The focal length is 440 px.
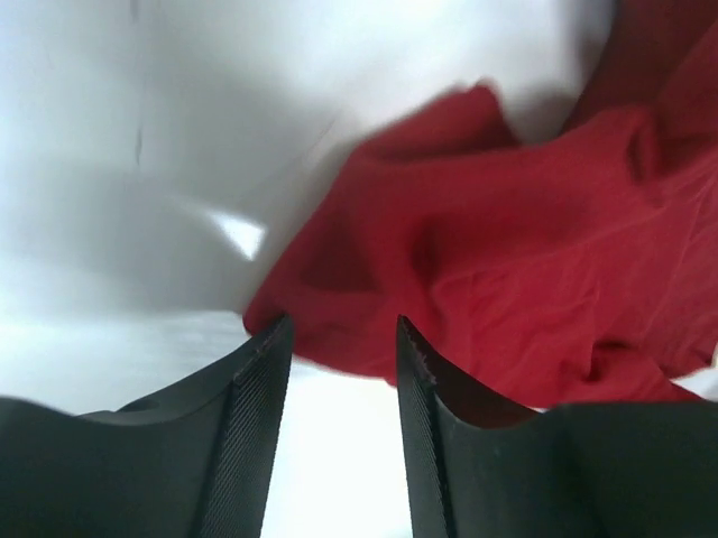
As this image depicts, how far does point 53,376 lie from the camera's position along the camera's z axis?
12.5 cm

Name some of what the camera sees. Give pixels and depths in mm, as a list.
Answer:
- red cloth (505,258): 155 mm

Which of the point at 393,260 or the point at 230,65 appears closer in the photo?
the point at 230,65

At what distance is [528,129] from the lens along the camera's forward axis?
0.532 feet

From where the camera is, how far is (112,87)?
0.093 m

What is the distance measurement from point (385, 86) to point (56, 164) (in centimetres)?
8.4

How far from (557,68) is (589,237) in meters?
0.060

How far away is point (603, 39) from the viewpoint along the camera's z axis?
15.4cm

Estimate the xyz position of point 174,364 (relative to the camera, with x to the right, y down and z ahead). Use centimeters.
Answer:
(-6.1, 3.0, 14.5)

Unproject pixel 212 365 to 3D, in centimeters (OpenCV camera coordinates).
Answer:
(-3.3, 2.1, 9.9)

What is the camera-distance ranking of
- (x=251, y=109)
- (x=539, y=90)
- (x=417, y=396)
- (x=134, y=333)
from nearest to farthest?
(x=417, y=396), (x=251, y=109), (x=134, y=333), (x=539, y=90)

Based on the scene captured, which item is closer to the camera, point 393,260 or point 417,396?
point 417,396

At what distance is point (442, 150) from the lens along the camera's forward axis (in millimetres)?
146

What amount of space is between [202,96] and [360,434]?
0.185 meters

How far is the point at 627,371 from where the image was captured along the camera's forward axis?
326 mm

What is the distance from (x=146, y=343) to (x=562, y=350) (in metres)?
0.237

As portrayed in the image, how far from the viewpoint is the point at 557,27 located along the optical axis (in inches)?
5.57

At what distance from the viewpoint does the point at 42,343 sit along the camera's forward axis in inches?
4.66
